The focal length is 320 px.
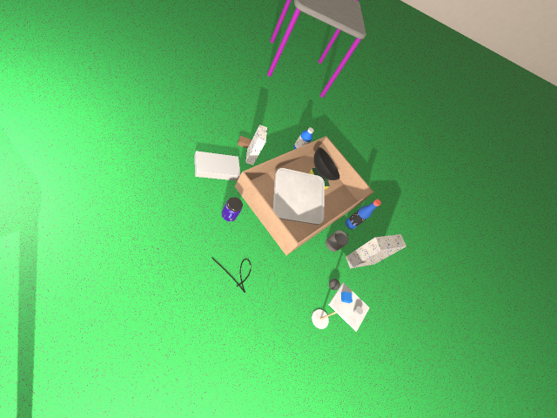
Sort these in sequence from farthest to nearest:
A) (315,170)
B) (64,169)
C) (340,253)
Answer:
(315,170) → (340,253) → (64,169)

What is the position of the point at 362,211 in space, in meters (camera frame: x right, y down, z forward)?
(0.404, 0.010, 1.529)

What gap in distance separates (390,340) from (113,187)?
1331mm

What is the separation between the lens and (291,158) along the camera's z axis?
5.403 feet

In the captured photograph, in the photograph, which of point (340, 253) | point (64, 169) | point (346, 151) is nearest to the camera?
point (64, 169)

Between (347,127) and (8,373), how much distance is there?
195.5 cm

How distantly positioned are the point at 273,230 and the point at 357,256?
0.409m

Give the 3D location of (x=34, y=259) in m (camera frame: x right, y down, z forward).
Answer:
(-0.789, 0.162, 1.027)

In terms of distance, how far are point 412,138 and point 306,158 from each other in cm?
102.5

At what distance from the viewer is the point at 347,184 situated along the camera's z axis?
1764 mm

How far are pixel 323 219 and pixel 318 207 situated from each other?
6.8cm

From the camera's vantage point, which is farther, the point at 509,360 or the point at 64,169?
the point at 509,360

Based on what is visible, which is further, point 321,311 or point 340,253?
point 340,253

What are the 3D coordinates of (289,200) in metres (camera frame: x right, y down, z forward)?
(0.052, -0.040, 1.530)

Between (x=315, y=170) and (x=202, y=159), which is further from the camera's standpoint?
(x=315, y=170)

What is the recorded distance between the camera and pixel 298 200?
1548 mm

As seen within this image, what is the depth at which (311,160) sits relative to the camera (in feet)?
5.814

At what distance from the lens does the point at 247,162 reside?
1.575 m

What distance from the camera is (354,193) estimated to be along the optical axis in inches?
69.15

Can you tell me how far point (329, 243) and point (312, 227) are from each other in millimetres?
113

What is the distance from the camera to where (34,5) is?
60.70 inches

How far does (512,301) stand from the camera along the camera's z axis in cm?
186.2

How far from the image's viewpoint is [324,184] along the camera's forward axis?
1612 mm
